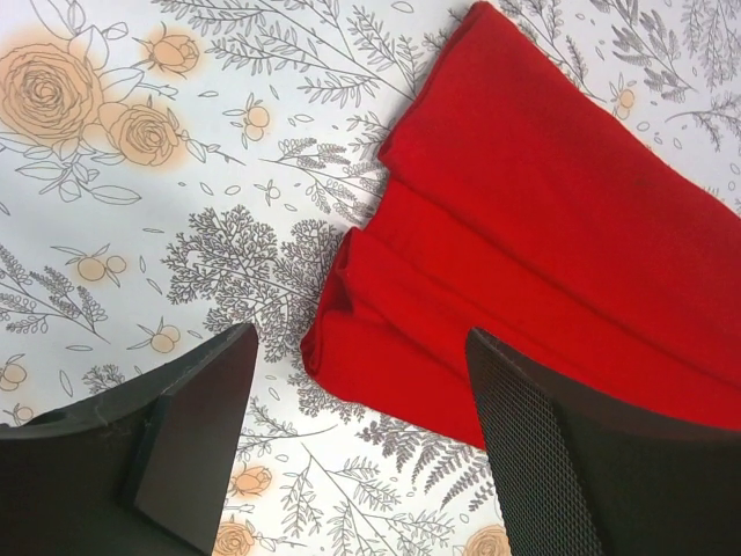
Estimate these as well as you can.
Q1. Which side of the image has the fern-printed table cover at pixel column 189, row 141 in it, right or left? Answer in JSON.
A1. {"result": "left"}

Q2. Which vertical edge of the frame is not the closest one to the fern-printed table cover at pixel column 189, row 141, right or left? Answer in JSON.
A2. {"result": "right"}

